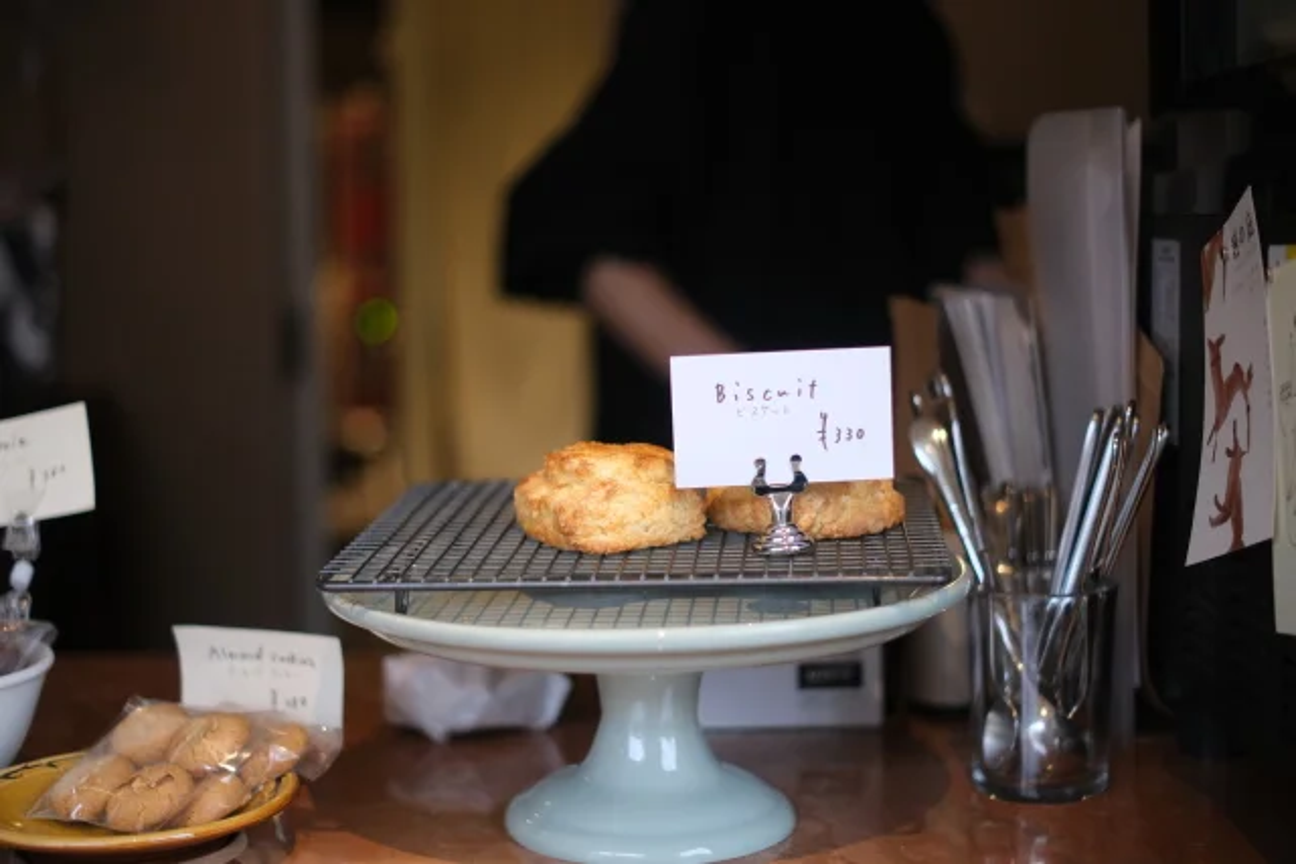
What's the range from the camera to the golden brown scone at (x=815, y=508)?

1047 millimetres

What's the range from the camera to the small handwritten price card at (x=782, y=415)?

1028 millimetres

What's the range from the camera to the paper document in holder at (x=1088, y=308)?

1161 millimetres

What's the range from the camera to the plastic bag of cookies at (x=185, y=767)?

1019 millimetres

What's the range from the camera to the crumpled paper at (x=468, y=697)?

1180 millimetres

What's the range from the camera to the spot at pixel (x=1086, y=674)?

1085 millimetres

